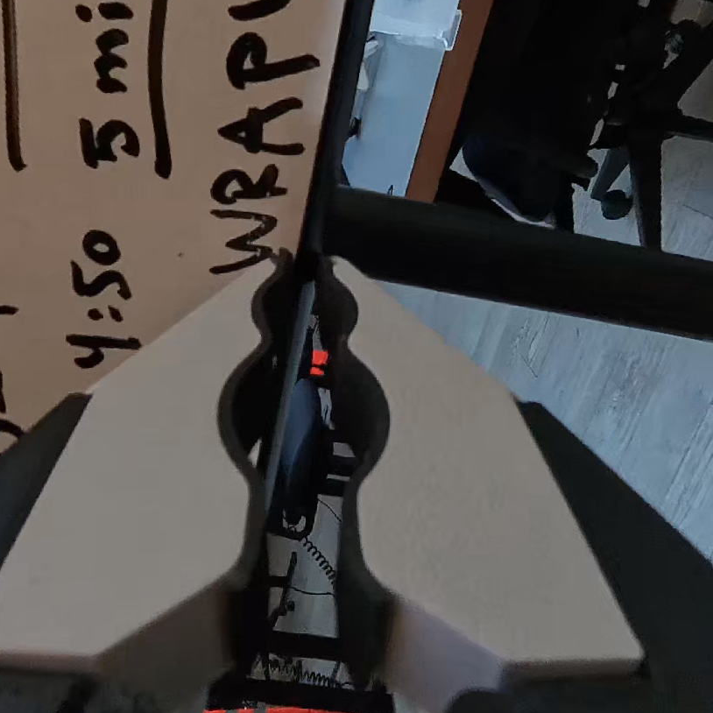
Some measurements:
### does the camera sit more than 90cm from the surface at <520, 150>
yes

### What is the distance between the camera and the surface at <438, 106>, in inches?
27.3in

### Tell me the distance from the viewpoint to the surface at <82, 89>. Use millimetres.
137mm

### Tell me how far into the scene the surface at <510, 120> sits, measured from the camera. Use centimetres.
112.9cm

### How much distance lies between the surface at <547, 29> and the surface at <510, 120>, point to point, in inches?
5.7in

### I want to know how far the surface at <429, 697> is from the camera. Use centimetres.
7.5cm

